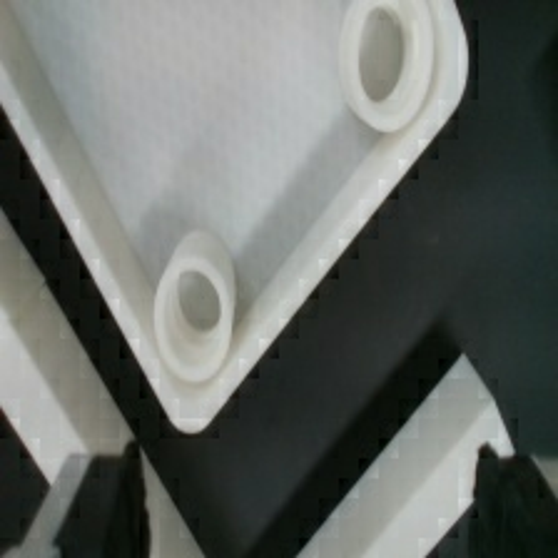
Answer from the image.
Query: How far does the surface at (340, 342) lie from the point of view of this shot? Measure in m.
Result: I'd estimate 0.203 metres.
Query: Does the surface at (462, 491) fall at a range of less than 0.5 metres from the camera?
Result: yes
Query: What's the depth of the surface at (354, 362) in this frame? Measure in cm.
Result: 20.5 centimetres from the camera.
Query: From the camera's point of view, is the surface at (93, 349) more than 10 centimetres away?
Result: yes
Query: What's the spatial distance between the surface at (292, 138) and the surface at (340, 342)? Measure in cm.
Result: It comes to 6.4 centimetres.
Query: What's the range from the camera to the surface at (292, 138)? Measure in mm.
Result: The camera is 184 millimetres from the surface at (292, 138).
